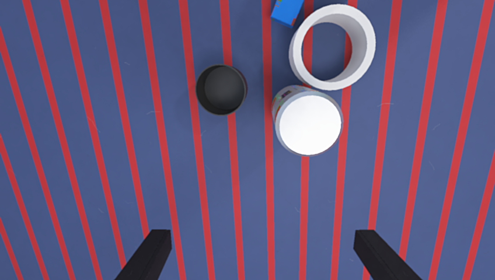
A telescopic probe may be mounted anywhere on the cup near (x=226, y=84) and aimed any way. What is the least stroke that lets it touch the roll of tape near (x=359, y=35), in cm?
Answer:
6.5cm
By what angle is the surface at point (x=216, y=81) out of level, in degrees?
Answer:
0 degrees
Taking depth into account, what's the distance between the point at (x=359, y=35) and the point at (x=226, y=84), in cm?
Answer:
18.0cm
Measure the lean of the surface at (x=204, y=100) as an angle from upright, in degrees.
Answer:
1 degree
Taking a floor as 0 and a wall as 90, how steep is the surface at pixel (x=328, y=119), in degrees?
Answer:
0 degrees
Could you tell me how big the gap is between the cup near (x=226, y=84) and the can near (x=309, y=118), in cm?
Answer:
3.8cm
